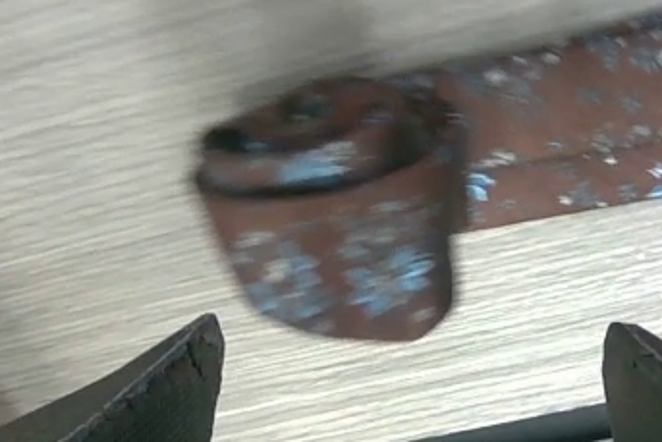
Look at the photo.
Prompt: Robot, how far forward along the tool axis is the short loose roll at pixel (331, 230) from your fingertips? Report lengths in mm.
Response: approx. 32 millimetres

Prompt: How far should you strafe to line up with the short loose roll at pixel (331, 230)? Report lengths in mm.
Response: 21 millimetres to the left

